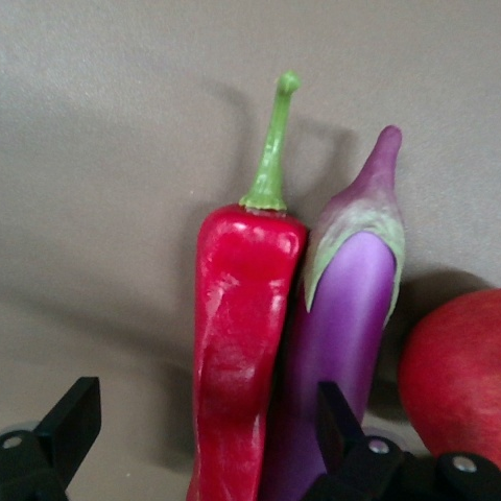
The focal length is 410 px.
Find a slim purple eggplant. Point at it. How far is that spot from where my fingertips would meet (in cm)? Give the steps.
Where the fingertips would meet: pixel (208, 407), depth ≈ 16.4 cm
Slim purple eggplant: pixel (348, 294), depth ≈ 13.8 cm
Forward = object depth - fingertip depth = 13.8 - 16.4 = -2.6 cm
Right of the fingertips ≈ 4.9 cm
Down from the fingertips ≈ -4.9 cm
Straight-line distance = sqrt(forward^2 + right^2 + down^2) = sqrt((-2.6)^2 + 4.9^2 + (-4.9)^2) = 7.4 cm
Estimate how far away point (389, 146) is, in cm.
14.4
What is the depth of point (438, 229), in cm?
17.7
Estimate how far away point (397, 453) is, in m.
0.104
